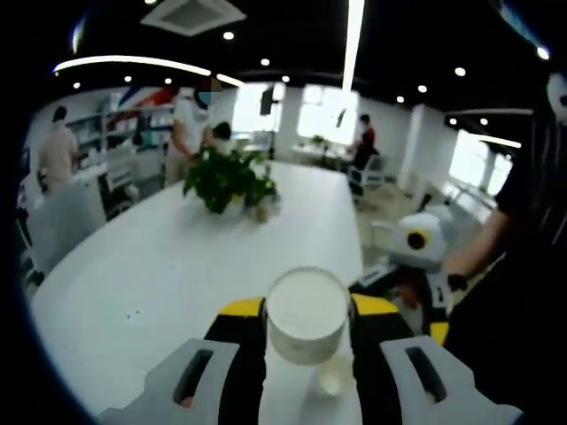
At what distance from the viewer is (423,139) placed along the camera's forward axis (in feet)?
12.365

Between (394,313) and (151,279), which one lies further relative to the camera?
(151,279)

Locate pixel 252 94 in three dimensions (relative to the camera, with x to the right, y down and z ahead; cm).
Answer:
(-143.6, -353.5, 442.8)

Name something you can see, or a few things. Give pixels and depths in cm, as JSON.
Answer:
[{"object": "potted plant", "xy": [229, 177], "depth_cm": 63.0}, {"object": "white paper cup", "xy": [306, 315], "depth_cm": 10.2}, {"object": "long white table", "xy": [151, 265], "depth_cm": 45.0}]

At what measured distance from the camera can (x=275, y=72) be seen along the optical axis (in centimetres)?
371.3

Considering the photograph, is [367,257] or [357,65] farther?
[357,65]

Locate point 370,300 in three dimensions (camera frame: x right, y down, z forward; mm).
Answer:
(41, 51, 102)

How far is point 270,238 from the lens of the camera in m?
0.706

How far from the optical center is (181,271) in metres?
0.470

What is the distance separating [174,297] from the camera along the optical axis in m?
0.385

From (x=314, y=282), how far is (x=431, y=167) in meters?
5.286

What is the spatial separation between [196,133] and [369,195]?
3.468 metres

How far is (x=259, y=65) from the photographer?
139.26 inches

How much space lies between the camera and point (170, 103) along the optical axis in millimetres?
3516

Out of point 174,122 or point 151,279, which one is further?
point 174,122

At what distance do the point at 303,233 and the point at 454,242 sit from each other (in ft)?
2.040

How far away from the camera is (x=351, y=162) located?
3.044 meters

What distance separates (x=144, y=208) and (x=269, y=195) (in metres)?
0.701
